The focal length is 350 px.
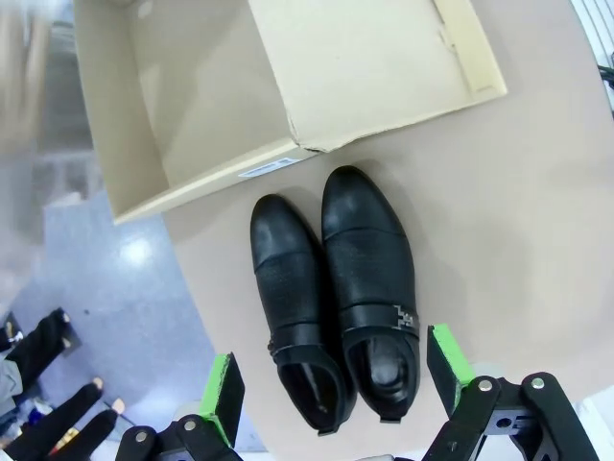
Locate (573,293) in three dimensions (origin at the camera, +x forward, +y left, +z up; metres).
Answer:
(0.346, -0.333, -0.072)

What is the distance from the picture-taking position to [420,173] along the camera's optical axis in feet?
1.19

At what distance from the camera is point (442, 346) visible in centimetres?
12.1

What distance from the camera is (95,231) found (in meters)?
1.64

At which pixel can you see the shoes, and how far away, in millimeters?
(336, 289), 349 millimeters

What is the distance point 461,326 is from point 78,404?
7.592ft

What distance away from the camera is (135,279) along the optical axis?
1.63m

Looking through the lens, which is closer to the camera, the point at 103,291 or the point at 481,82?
the point at 481,82

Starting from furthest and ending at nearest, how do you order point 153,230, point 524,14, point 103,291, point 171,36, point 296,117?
1. point 103,291
2. point 153,230
3. point 171,36
4. point 524,14
5. point 296,117

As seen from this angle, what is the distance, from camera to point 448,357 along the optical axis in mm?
114

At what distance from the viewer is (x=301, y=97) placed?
264mm

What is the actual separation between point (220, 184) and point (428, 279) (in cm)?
25.6

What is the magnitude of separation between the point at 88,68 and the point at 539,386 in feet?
1.53

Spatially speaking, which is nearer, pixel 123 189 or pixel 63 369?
pixel 123 189

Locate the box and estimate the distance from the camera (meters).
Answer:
(193, 96), 0.399 meters

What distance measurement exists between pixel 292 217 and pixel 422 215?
0.14 metres

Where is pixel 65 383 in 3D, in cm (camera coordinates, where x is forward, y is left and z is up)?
(208.7, 190.6, -115.2)

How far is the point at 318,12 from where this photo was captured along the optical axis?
10.52 inches

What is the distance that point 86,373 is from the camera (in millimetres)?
1970
